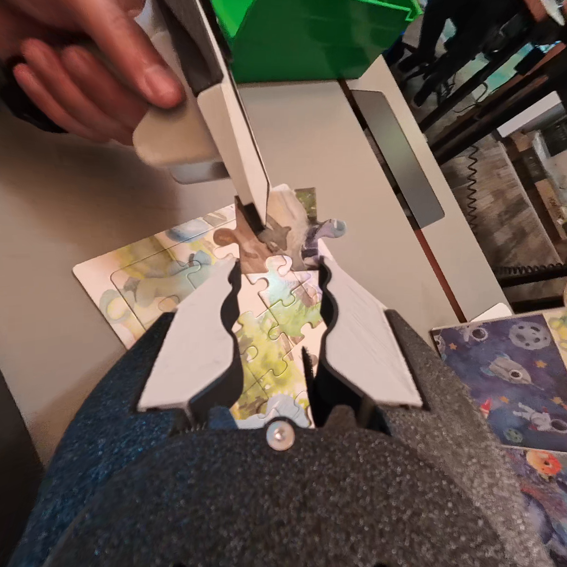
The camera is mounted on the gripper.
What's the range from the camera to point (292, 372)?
Roughly 0.23m.
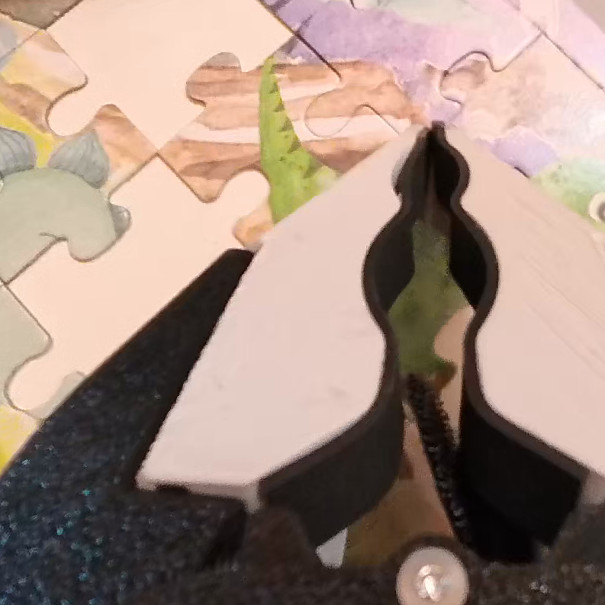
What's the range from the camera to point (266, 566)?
Roughly 0.06m.
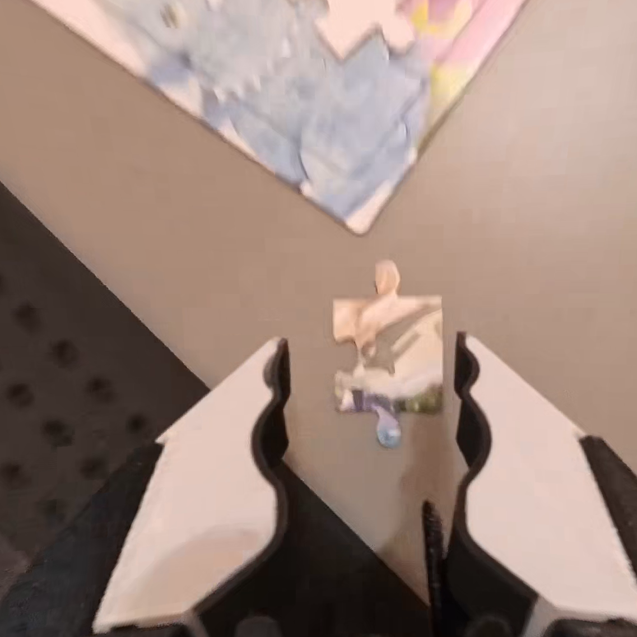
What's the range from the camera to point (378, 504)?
Roughly 0.18m.
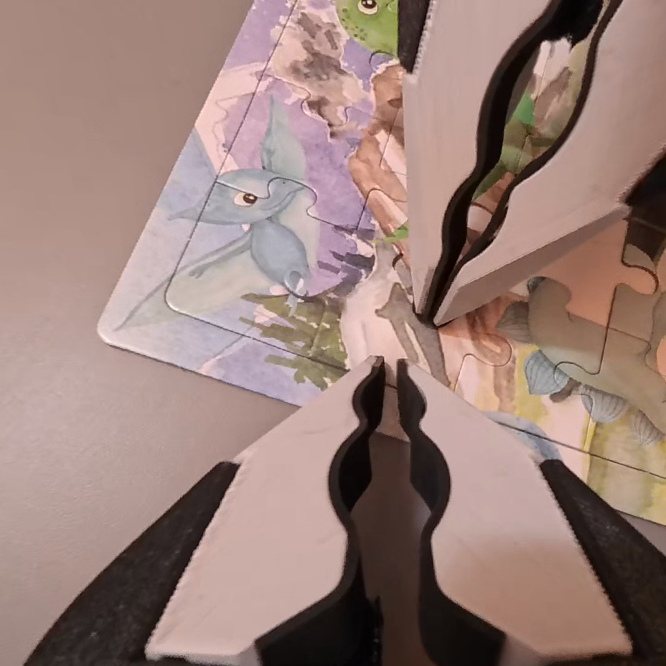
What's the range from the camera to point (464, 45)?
Roughly 0.11m.
